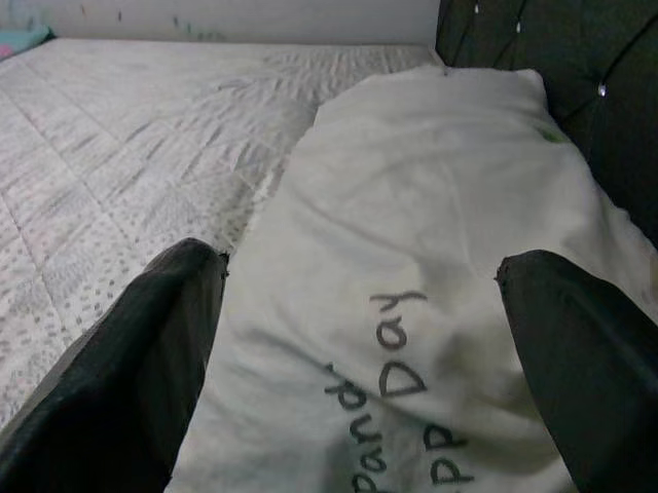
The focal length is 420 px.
**Does the camera see pixel column 441, row 135 at a greater distance than pixel column 296, row 320? Return a boolean.**
True

**Please compute the straight-line distance between pixel column 551, row 262 and pixel column 441, row 135.**
28.1 centimetres

**What's the as-the-crow-flies distance from pixel column 623, row 180 to pixel column 618, row 387?**
39.8 centimetres

**Which lies at a shorter distance from the camera: pixel column 288, row 78 or pixel column 573, row 279?**
Pixel column 573, row 279

**Guess how far pixel column 551, row 262 is from the lens.**
8.8 centimetres

